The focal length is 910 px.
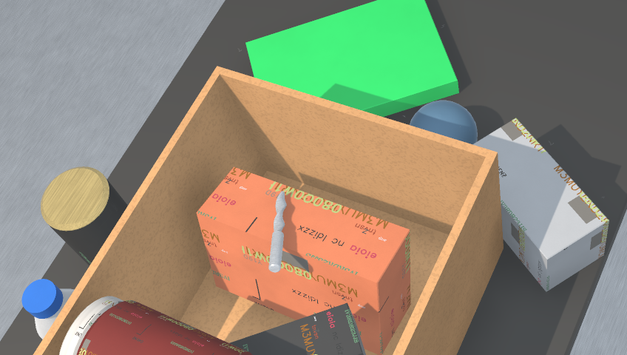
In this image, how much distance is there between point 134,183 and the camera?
37.89 inches

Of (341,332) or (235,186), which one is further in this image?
(235,186)

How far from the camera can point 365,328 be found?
2.534 ft

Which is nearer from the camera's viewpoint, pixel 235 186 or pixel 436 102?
pixel 235 186

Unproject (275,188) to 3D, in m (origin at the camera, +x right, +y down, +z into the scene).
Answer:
(-0.033, 0.010, 0.795)

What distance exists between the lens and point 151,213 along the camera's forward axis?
2.506 ft

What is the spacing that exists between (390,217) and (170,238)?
8.43 inches

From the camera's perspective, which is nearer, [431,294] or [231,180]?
[431,294]

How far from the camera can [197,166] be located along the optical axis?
0.807 meters

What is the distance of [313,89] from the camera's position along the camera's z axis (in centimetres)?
94.6

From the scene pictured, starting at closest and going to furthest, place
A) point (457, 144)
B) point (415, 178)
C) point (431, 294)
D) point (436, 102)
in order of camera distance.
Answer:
point (431, 294), point (457, 144), point (415, 178), point (436, 102)

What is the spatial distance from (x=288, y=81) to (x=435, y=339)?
361mm

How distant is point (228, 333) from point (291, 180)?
0.169 metres

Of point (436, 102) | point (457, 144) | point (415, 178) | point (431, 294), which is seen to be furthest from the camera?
point (436, 102)

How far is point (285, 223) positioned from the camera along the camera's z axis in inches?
30.16

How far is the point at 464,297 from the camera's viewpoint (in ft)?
2.471

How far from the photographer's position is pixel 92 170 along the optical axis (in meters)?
0.828

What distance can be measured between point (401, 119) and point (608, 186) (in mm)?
215

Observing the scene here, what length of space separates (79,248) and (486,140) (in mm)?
386

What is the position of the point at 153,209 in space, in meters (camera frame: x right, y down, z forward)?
(-0.135, 0.027, 0.764)

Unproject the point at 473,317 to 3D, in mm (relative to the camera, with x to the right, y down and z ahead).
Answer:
(143, 125, 811)

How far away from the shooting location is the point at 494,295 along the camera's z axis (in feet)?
2.682

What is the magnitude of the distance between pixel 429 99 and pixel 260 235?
0.888ft
